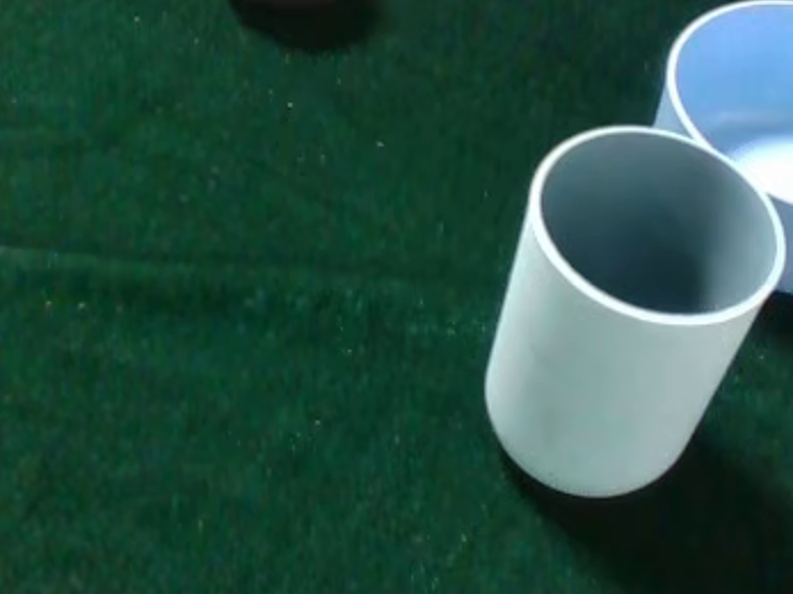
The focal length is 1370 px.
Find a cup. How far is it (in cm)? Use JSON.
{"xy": [650, 247], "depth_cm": 43.0}
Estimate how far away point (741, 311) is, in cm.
36.1
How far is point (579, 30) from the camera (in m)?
0.588
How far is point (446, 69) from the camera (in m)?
0.561
